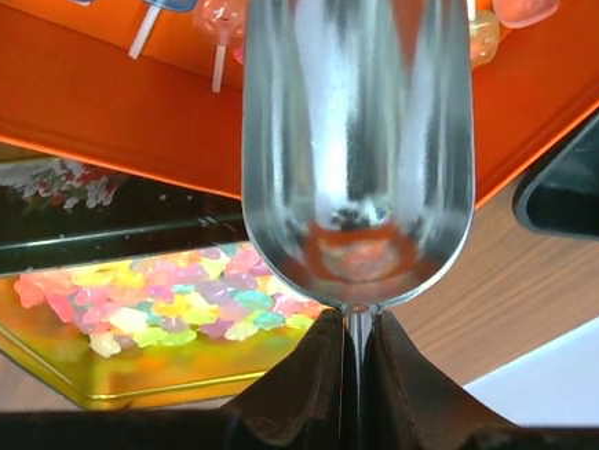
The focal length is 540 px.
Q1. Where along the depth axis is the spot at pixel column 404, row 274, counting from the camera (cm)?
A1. 11.6 centimeters or so.

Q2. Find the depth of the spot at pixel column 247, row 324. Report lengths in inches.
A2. It's roughly 13.7 inches from the lens.

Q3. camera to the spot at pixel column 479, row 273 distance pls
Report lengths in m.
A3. 0.366 meters.

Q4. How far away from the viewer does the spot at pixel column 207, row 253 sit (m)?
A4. Maybe 0.284 meters.

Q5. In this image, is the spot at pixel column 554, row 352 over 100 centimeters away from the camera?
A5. no

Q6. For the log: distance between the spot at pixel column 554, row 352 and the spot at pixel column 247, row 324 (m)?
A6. Straight line: 0.333 meters.

